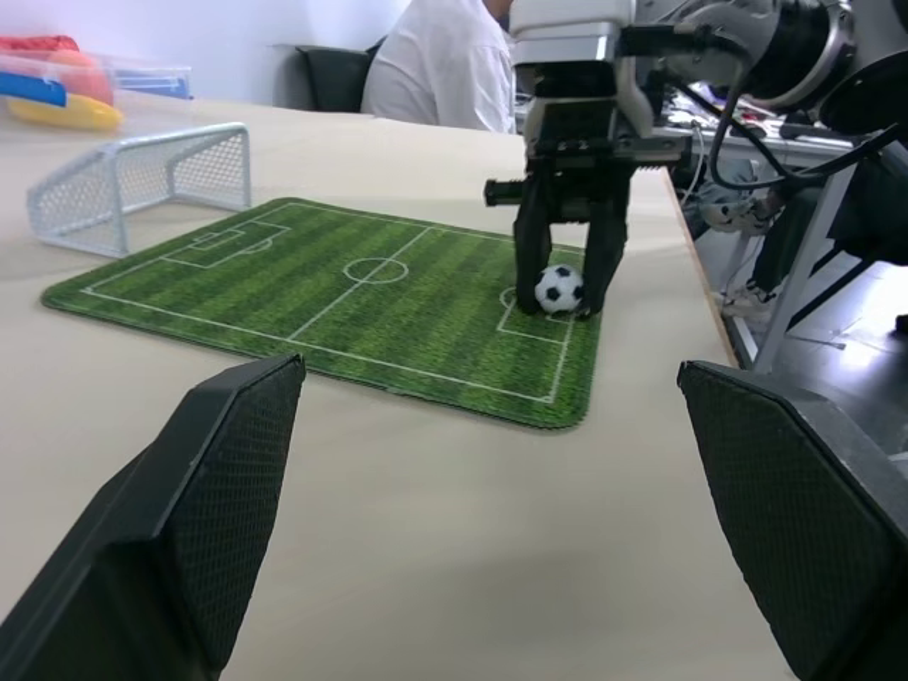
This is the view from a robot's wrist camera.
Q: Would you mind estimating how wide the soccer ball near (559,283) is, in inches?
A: Probably around 0.9 inches.
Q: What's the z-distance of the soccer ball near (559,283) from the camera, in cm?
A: Estimated at 25.4 centimeters.
